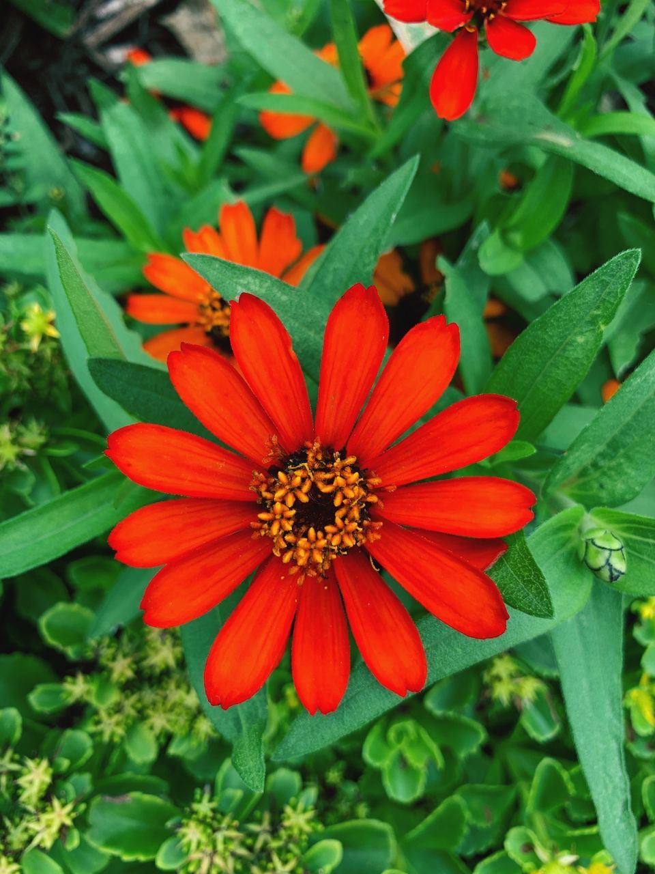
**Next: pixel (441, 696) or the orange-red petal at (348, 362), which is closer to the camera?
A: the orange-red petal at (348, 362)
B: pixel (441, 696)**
A

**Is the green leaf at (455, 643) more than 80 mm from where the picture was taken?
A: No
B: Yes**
B

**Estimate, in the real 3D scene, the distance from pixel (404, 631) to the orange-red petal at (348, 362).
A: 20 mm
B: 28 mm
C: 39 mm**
C

